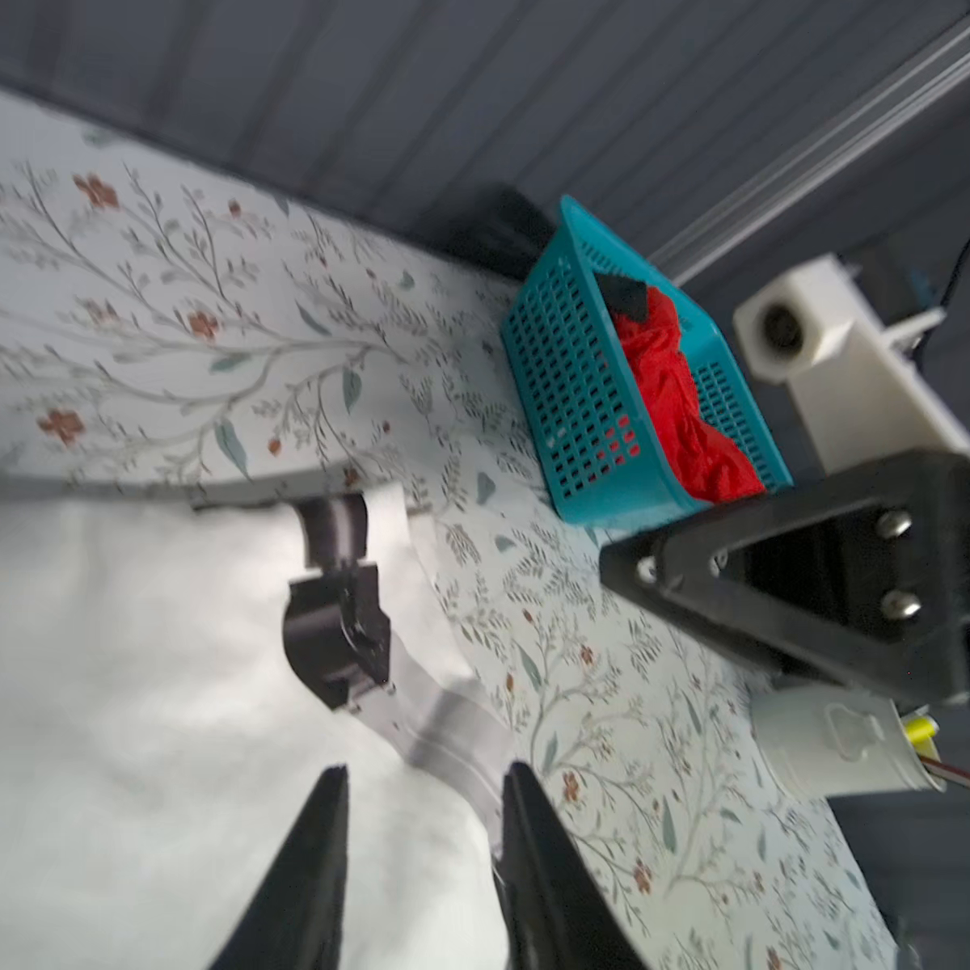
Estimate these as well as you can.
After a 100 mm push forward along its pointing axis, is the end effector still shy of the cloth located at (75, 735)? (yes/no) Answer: No
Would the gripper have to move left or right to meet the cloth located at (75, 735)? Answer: Left
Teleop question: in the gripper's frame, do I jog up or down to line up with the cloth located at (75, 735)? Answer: Down
